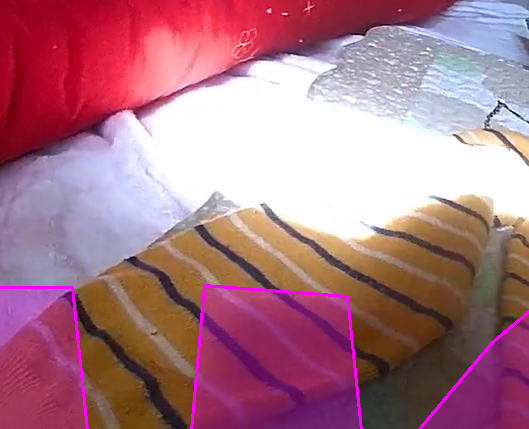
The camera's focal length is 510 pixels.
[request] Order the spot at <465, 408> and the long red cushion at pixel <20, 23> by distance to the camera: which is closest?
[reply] The spot at <465, 408>
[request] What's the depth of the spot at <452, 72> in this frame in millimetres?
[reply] 566 millimeters
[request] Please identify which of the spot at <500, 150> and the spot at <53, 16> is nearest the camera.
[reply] The spot at <53, 16>
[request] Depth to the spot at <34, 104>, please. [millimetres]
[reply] 305 millimeters
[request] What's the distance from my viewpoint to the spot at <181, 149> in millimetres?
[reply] 361 millimeters
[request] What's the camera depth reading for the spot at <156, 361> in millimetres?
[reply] 185 millimeters
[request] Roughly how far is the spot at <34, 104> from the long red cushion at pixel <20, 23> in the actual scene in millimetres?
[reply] 55 millimeters
